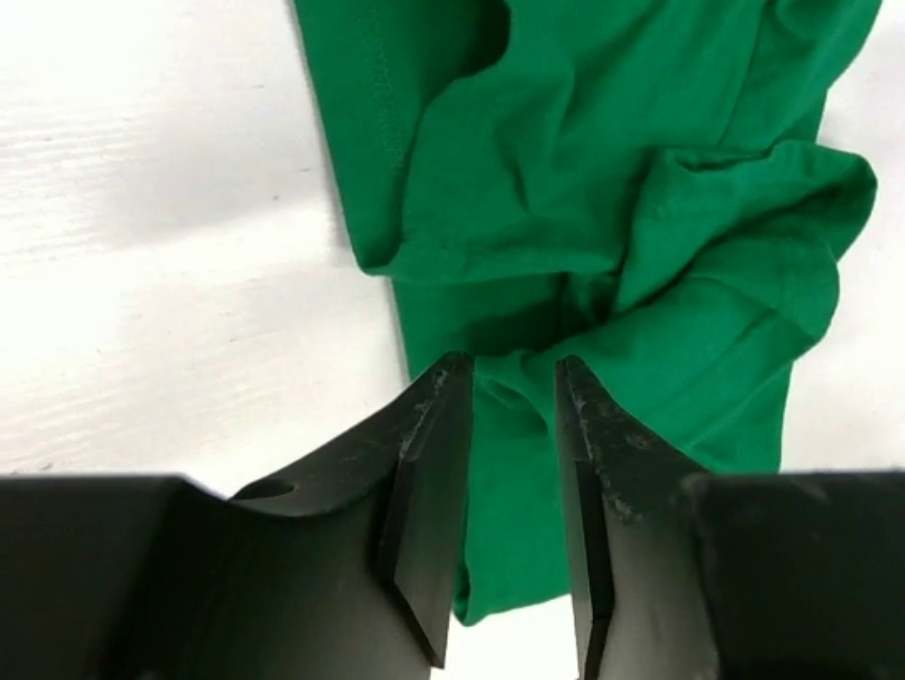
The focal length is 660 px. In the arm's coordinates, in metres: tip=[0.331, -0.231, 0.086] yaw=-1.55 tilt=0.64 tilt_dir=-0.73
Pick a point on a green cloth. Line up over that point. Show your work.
Green cloth: at (573, 74)
Going straight down, the gripper lands at: (431, 268)
Error right in the image: about 0.042 m
Error up in the image: about 0.055 m
Image right, in the arm's axes = (cos(yaw), sin(yaw)) = (cos(-1.55), sin(-1.55)) = (0.021, -1.000)
Image up, in the arm's axes = (-sin(yaw), cos(yaw)) = (1.000, 0.021)
Move = error right * image right + error up * image up = 0.042 * (0.021, -1.000) + 0.055 * (1.000, 0.021) = (0.056, -0.041) m
New position = tip + move = (0.331, -0.231) + (0.056, -0.041) = (0.387, -0.272) m
Length of the move = sqrt(0.056^2 + (-0.041)^2) = 0.069 m
Lined up to begin with (within 0.02 m)? 0.069 >= 0.02, so no
